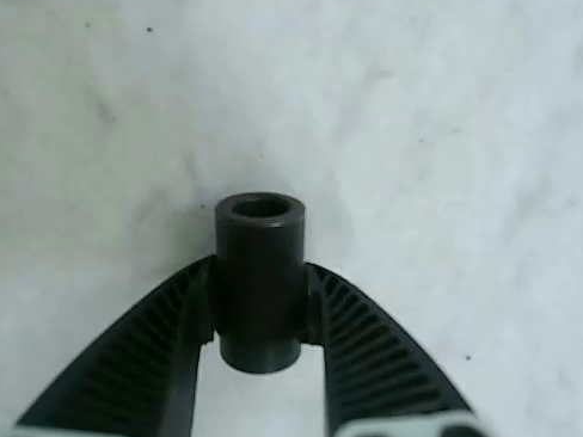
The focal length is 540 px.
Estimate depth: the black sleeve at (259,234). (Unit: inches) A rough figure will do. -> 5 inches
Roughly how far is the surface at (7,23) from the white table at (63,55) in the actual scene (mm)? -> 14 millimetres
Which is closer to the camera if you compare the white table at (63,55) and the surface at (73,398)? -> the surface at (73,398)
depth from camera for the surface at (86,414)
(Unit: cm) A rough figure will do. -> 9 centimetres
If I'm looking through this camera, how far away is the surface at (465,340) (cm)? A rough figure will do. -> 16 centimetres
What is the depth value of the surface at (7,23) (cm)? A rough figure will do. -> 12 centimetres
